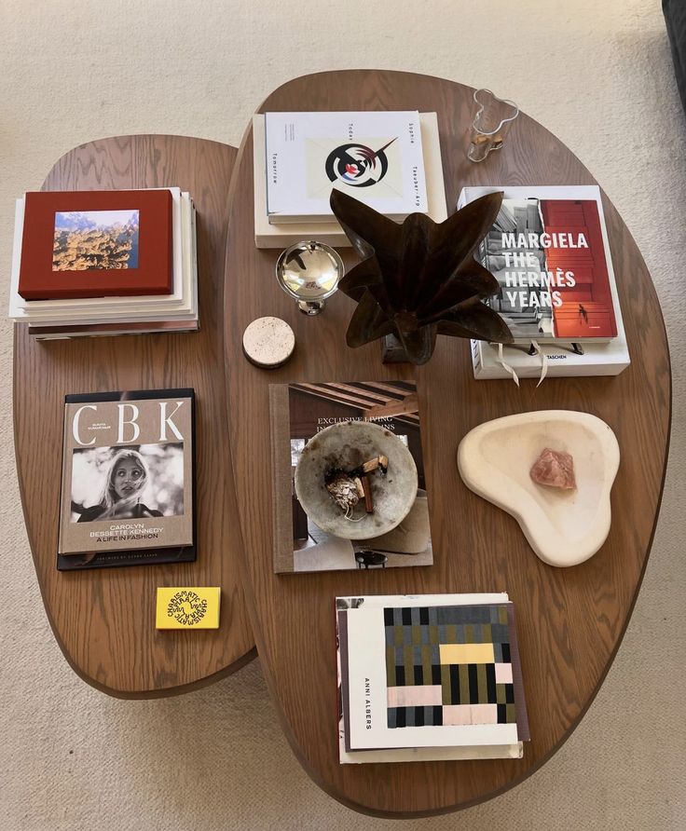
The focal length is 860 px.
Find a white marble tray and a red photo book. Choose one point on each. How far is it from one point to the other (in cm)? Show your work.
White marble tray: pixel (538, 503), depth ≈ 133.1 cm
Red photo book: pixel (97, 244), depth ≈ 144.0 cm
Difference across the image ≈ 82.5 cm
Depth difference = 144.0 - 133.1 = 10.9 cm
Distance = √(difference across the image² + depth difference²) = √(82.5² + 10.9²) = 83.2 cm
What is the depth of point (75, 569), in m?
1.376
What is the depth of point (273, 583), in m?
1.282
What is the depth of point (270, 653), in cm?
125.6
